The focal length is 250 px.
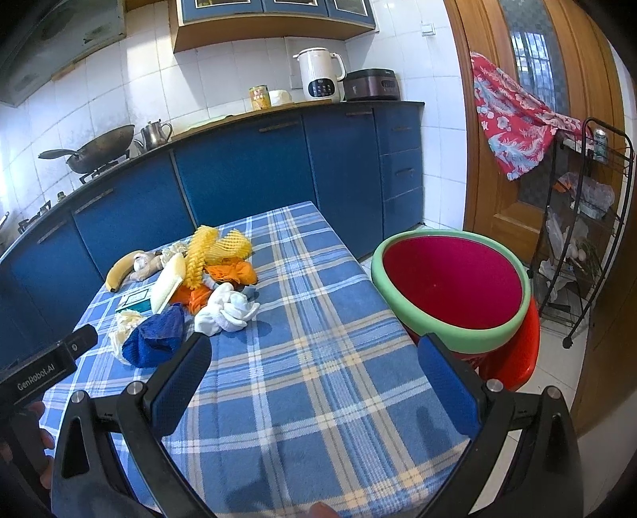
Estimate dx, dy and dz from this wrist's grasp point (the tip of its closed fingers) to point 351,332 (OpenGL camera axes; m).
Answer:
(0.033, -0.031, -0.101)

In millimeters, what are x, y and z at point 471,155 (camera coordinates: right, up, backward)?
(797, 559, -988)

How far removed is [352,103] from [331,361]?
993 mm

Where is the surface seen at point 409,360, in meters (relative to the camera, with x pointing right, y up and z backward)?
(0.080, -0.083, -0.190)

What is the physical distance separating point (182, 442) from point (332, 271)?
0.266 m

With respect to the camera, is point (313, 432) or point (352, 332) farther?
point (352, 332)

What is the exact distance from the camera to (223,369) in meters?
0.212

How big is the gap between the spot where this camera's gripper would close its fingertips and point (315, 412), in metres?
0.088

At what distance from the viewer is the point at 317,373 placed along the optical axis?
197mm

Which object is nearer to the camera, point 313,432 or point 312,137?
point 313,432

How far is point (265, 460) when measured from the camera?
135 millimetres

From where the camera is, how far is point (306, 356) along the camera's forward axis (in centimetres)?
21.5

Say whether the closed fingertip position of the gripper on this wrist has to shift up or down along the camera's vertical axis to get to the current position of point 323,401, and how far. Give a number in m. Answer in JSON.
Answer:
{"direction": "down", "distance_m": 0.073}

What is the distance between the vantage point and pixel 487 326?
1.198 feet

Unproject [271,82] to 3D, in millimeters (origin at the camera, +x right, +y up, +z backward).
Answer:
(-253, 1020, -1081)

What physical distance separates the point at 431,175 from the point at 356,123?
632 mm

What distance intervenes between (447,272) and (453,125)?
1050 millimetres

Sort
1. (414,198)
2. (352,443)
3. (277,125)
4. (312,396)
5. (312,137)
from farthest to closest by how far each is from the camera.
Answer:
(414,198) > (312,137) > (277,125) > (312,396) > (352,443)

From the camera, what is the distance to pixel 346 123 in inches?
34.92

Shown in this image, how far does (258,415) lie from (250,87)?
4.654 feet

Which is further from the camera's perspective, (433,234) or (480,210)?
(480,210)

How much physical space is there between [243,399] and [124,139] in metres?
0.968

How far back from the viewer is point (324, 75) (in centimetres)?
84.7

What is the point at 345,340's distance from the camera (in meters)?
0.223

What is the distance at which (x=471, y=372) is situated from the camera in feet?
0.234

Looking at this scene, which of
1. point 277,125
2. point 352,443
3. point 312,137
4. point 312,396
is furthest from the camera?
point 312,137

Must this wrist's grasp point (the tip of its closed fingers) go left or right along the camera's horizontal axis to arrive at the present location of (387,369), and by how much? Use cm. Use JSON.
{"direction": "right", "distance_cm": 5.8}
